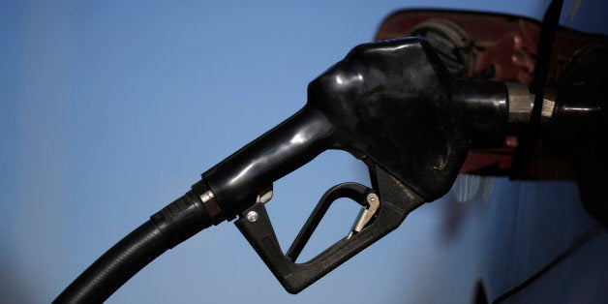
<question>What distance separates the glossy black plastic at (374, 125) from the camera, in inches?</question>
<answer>32.6 inches</answer>
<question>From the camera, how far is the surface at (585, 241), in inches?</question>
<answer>29.8 inches</answer>
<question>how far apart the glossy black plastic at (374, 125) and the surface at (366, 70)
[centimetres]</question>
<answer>4.5 centimetres</answer>
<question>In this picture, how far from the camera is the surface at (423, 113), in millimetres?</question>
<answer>824 millimetres</answer>
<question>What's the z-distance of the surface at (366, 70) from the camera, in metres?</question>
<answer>0.820 metres</answer>
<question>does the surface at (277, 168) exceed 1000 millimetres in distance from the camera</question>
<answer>no</answer>
